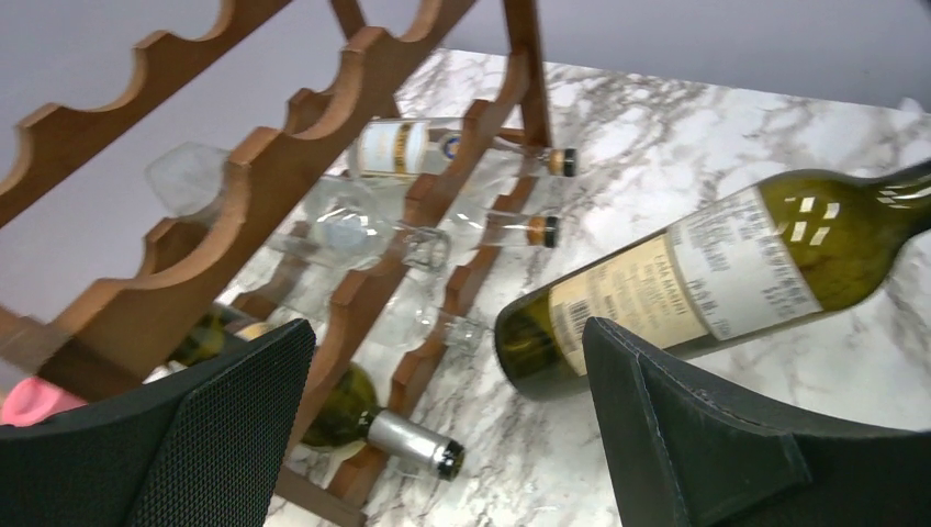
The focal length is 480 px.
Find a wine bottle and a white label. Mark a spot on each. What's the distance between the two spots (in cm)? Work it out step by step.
Wine bottle: at (784, 253), depth ~ 21.0 cm
White label: at (741, 277), depth ~ 21.9 cm
Offset in the image plane ~ 1.8 cm
Depth offset = 21.9 - 21.0 = 0.9 cm
Straight-line distance = sqrt(offset in the image plane**2 + depth offset**2) = sqrt(1.8**2 + 0.9**2) = 2.0 cm
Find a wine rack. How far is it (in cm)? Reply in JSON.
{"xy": [111, 337], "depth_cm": 17.3}
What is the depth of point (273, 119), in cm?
65.0
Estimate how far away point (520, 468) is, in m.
0.355
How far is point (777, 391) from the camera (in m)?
0.348
